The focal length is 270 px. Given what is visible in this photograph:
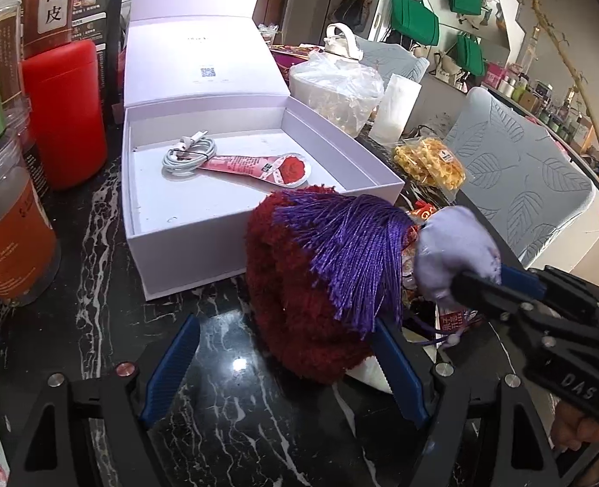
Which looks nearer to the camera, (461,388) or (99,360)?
(461,388)

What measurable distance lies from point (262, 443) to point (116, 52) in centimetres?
45.5

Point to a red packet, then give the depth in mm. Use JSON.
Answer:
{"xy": [258, 166], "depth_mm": 261}

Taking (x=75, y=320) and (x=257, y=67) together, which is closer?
(x=75, y=320)

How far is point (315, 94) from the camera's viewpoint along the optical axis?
31.9cm

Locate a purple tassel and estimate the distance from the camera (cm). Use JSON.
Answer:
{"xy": [348, 250], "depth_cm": 10.5}

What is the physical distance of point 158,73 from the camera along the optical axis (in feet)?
0.82

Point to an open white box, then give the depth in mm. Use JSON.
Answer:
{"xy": [370, 168], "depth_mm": 253}

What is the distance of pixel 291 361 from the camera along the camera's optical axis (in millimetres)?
121

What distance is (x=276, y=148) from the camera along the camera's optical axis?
32.1cm

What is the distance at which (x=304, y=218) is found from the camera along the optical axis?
109 millimetres

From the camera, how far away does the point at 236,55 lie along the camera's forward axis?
0.31m

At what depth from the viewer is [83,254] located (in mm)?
160

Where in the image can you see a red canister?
(68,112)

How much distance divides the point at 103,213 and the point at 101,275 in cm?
7.3

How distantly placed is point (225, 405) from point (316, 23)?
348.1 centimetres

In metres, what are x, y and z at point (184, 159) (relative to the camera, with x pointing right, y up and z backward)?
(-0.122, 0.090, -0.254)

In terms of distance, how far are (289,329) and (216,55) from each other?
0.37m

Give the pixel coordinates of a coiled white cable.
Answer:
(189, 157)

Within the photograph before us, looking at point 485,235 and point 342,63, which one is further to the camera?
point 342,63

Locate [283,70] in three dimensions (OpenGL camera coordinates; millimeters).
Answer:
(-27, 350, -453)

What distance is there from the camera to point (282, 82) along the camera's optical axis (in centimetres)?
33.0
